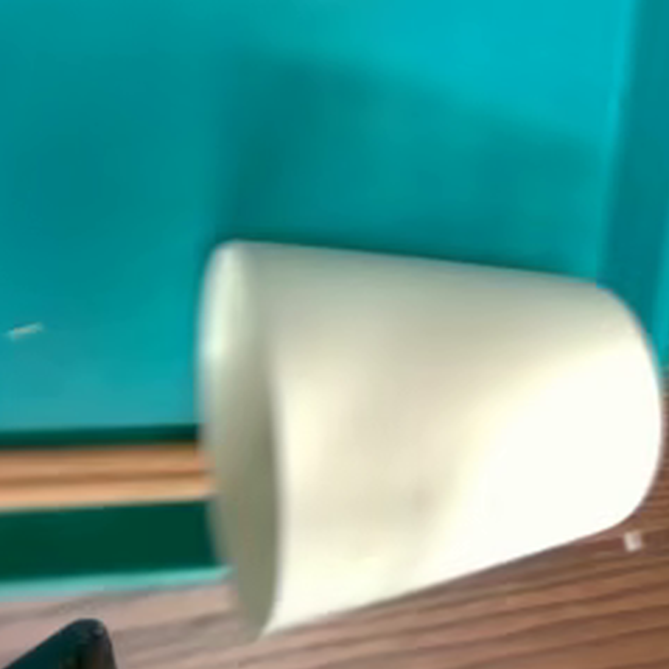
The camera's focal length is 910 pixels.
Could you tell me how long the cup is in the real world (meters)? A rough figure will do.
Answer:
approx. 0.10 m
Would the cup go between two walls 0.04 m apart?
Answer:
nope
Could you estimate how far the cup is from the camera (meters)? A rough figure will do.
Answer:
approx. 0.16 m
